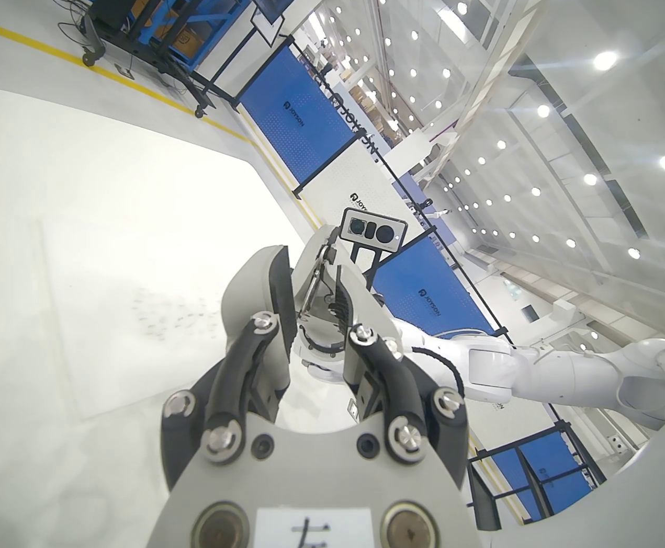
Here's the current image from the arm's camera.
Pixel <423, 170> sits 6.9 meters from the camera.
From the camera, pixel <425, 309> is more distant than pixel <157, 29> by 1.2 meters.
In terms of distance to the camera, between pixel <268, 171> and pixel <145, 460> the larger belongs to pixel <268, 171>.
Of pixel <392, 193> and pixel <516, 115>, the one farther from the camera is pixel <516, 115>.
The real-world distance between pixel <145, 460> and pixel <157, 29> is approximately 3.1 meters.
